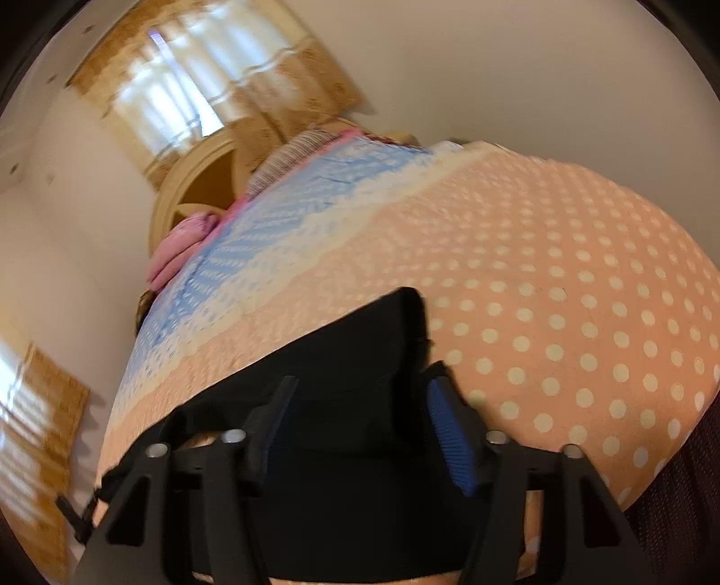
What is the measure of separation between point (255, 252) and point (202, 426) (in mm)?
514

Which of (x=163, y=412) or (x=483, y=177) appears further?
(x=163, y=412)

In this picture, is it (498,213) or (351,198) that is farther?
(351,198)

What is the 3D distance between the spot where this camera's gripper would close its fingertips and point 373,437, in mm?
41

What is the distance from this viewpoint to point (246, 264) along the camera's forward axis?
66.6 centimetres

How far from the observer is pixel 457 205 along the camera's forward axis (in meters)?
0.271

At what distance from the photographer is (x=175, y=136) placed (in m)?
1.269

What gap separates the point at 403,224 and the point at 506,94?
4.239 feet

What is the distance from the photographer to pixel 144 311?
159.8 cm

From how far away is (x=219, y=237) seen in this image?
1.170 m

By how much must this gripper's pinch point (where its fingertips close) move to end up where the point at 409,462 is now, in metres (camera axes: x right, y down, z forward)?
(0.025, 0.047, 0.005)

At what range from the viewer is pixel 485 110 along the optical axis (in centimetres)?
113.9

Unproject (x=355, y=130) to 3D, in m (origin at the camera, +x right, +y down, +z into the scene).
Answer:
(-0.041, -0.994, 1.300)

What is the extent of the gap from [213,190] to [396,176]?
164.9cm

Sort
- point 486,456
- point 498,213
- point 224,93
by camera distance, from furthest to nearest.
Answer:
point 224,93 → point 498,213 → point 486,456

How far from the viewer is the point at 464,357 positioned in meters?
0.154

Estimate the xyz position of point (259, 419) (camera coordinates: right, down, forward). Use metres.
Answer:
(-0.036, 0.038, 0.087)

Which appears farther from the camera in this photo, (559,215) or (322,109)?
(322,109)

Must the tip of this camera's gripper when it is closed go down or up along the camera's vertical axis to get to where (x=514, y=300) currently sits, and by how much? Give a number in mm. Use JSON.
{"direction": "up", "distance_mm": 42}

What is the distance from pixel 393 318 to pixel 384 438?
0.274ft

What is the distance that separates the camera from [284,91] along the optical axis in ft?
4.161

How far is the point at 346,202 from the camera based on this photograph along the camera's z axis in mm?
528

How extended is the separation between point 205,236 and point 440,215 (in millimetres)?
1554

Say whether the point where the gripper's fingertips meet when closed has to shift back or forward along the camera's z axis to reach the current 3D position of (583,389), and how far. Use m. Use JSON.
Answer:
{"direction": "back", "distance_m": 0.029}

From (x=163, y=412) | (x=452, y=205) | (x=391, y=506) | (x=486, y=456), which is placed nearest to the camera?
(x=486, y=456)

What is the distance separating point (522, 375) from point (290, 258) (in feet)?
1.553

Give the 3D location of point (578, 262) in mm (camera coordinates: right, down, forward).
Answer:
(140, -31, 137)
